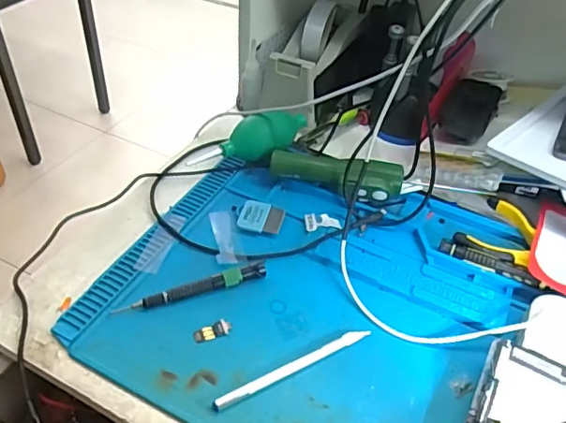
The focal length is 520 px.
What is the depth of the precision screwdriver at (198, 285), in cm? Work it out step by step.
Edge pixels: (112, 313), (264, 265)
Real size across the line of sight ≈ 13.6 cm
Size in pixels = √((264 - 112)² + (313 - 265)²) = 159 px
Distance from the camera = focal length · real size / size in pixels = 520 · 13.6 / 159 = 44.5 cm
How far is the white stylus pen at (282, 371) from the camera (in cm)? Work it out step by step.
Edge pixels: (212, 407), (364, 331)
Real size across the line of sight ≈ 13.2 cm
Size in pixels = √((364 - 212)² + (407 - 331)²) = 170 px
Distance from the camera = focal length · real size / size in pixels = 520 · 13.2 / 170 = 40.4 cm
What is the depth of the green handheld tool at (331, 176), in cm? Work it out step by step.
Edge pixels: (269, 169), (402, 184)
Real size across the line of sight ≈ 14.0 cm
Size in pixels = √((402 - 269)² + (184 - 169)²) = 134 px
Distance from the camera = focal length · real size / size in pixels = 520 · 14.0 / 134 = 54.3 cm
